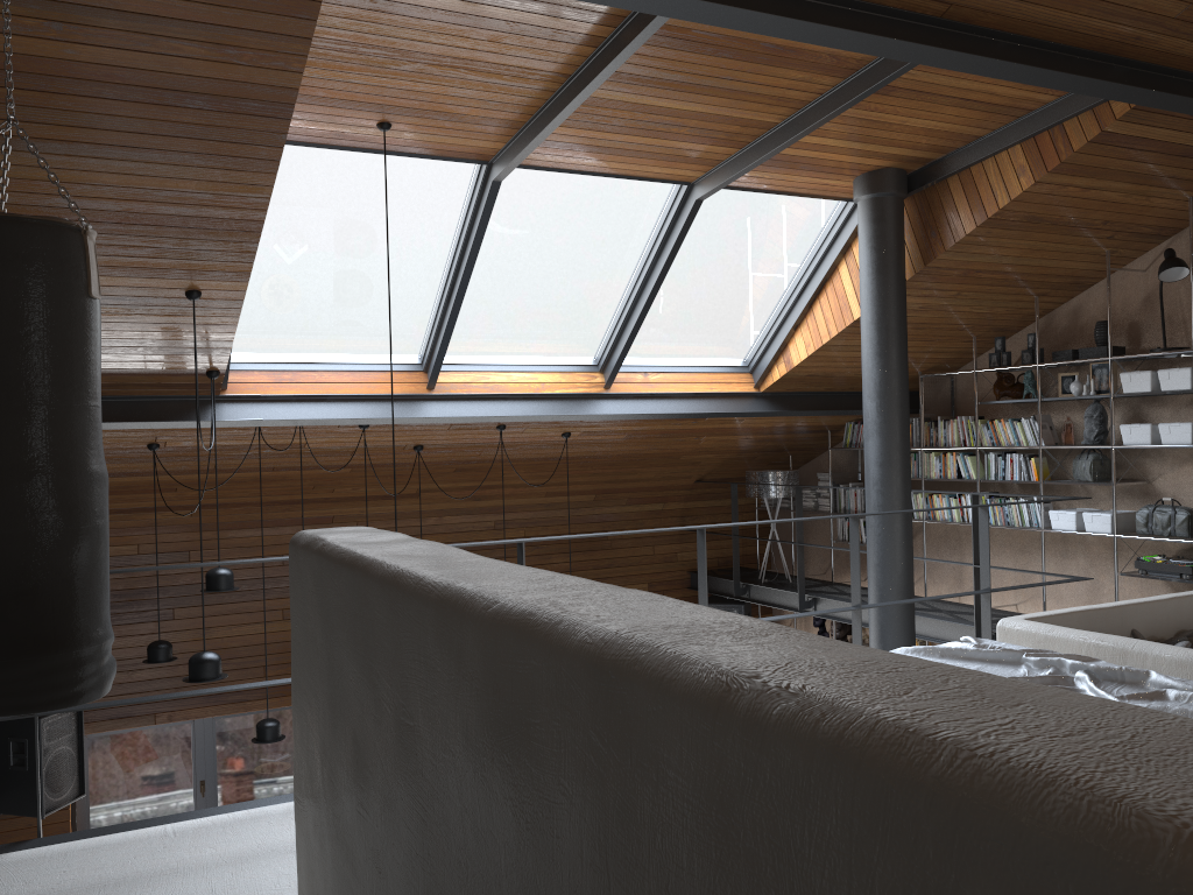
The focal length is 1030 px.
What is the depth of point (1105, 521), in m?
6.850
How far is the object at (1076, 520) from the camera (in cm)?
715.7
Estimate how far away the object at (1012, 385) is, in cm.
761.0
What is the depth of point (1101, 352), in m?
6.915
